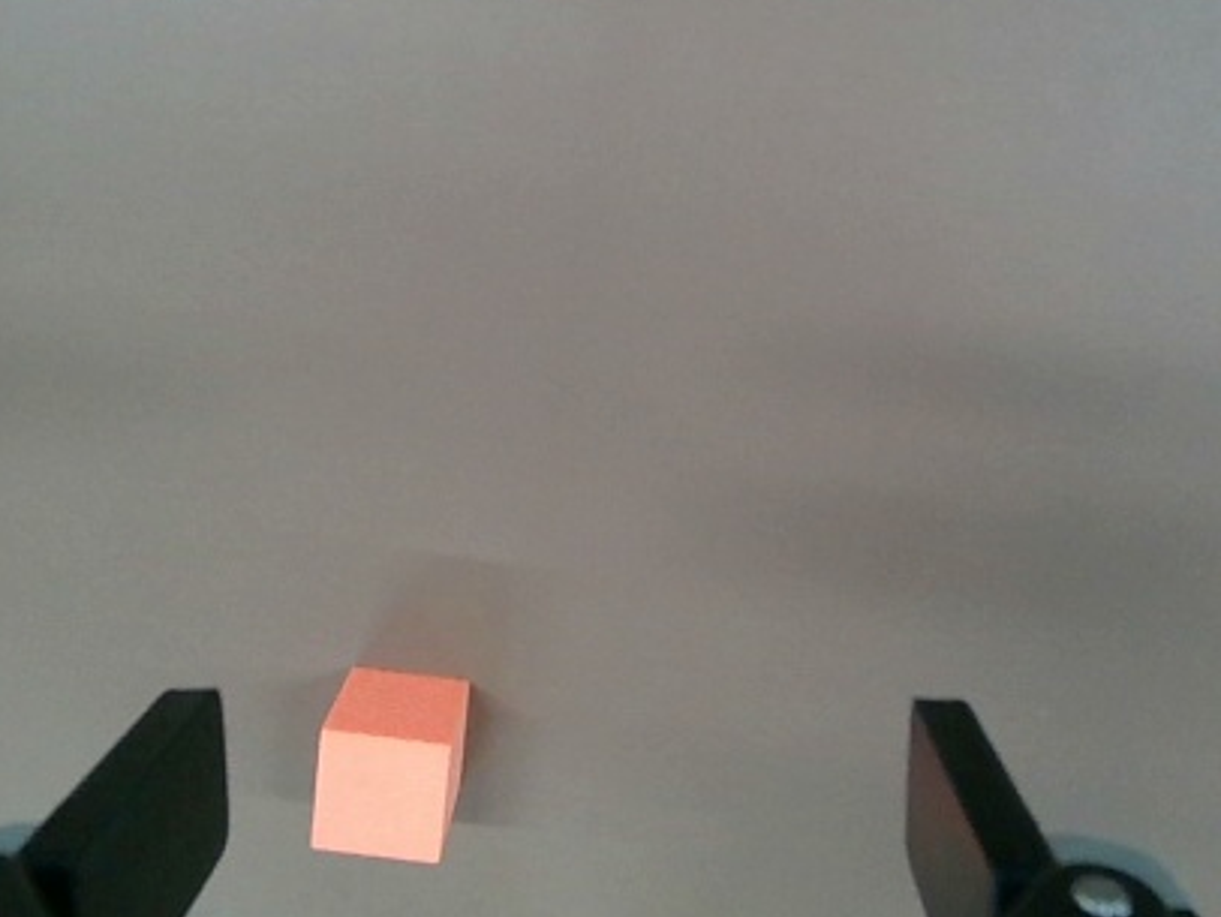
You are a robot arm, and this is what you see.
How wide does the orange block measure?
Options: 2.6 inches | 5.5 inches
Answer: 2.6 inches
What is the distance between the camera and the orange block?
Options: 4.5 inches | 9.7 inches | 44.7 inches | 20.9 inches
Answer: 20.9 inches
